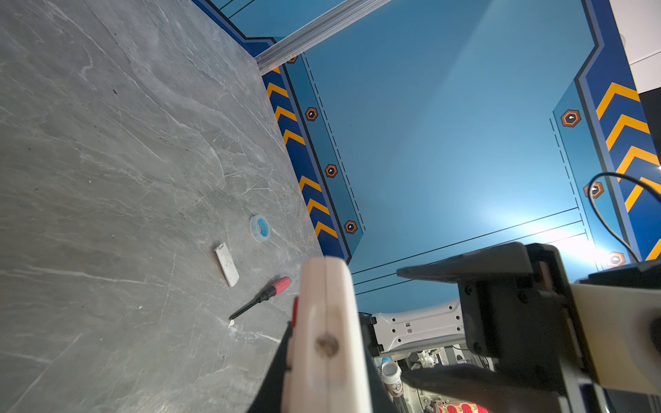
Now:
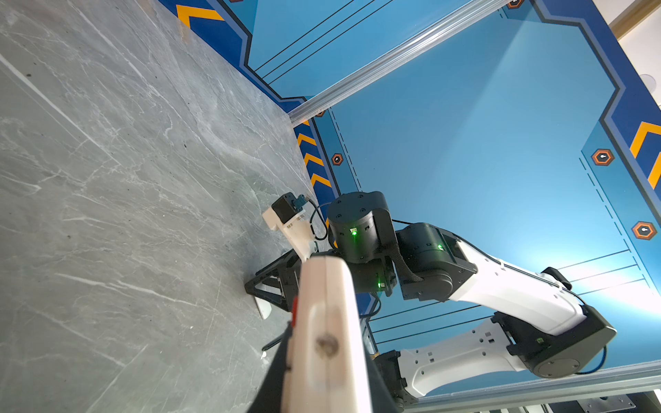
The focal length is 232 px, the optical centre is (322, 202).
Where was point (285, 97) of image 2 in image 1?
[251, 36]
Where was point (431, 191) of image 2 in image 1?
[407, 151]
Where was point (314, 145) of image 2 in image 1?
[286, 97]
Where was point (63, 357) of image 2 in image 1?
out of view
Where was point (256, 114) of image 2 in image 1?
[214, 56]
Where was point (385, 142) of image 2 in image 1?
[363, 96]
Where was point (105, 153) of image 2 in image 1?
out of view
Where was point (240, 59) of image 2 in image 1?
out of view
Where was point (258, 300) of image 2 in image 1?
[224, 269]
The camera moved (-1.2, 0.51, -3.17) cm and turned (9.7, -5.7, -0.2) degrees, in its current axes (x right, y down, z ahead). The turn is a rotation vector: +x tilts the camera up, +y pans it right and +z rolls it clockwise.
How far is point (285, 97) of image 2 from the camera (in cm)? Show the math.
Match in image 1: (251, 36)
Lens distortion: small, but non-square pixels can throw off triangulation
Depth by eye: about 82.7 cm
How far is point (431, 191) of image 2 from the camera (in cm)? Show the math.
Match in image 1: (407, 151)
Lens distortion: small
Corrected for the turn = (407, 151) rotated by (-9.7, 5.7, 0.2) degrees = (432, 190)
Parallax in x = 432 - 431 = 1 px, too small to triangulate
Depth by eye: about 76.4 cm
